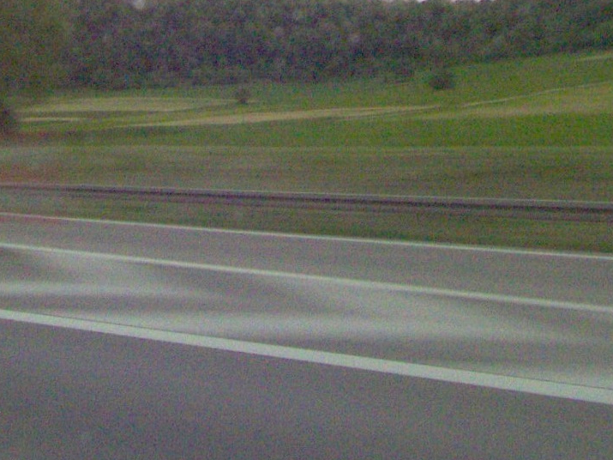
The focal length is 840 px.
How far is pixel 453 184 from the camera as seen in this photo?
20.3 meters

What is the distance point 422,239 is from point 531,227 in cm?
266

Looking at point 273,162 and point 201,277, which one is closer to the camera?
point 201,277

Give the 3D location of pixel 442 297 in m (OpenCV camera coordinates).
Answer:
(1.37, 0.64, 9.00)

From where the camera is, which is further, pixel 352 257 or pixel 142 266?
pixel 352 257

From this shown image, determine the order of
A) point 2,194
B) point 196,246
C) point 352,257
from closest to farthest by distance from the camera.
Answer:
point 2,194, point 352,257, point 196,246

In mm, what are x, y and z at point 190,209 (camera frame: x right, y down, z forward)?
(-3242, -543, 23194)

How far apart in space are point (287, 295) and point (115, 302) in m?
1.81

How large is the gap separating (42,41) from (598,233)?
2404 inches

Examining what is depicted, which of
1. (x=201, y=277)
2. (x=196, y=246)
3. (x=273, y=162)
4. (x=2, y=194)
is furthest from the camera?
(x=273, y=162)

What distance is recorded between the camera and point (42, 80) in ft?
223

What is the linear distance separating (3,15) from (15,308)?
6945 cm

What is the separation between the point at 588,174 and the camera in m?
19.2

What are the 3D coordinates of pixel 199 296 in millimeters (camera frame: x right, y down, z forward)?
(-1120, 654, 8720)

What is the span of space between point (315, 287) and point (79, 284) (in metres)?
2.66

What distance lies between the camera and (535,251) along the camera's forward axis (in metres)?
14.2

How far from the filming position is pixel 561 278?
35.1 feet

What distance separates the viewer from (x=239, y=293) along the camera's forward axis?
29.6ft

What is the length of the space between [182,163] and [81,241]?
1294 cm

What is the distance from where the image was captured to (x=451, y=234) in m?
18.4

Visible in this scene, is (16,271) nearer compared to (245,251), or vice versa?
(16,271)

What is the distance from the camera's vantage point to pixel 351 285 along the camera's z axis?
9.71 meters

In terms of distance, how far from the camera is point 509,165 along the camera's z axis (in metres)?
20.5
